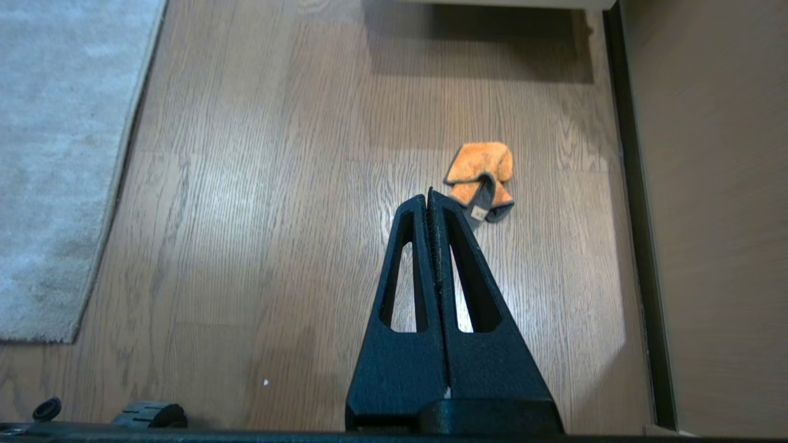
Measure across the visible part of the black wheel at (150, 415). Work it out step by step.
Real size ~ 8.9 cm
Opposite edges: (117, 415), (185, 415)
Apparent size = 185 - 117 = 68 px
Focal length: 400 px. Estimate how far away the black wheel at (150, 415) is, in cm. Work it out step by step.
Distance = focal length * real size / apparent size = 400 * 8.9 / 68 = 52.4 cm
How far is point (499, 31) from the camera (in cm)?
80.4
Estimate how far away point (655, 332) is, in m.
0.608
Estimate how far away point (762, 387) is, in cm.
43.4
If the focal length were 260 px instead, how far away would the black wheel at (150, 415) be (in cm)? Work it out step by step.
Distance = focal length * real size / apparent size = 260 * 8.9 / 68 = 34.0 cm
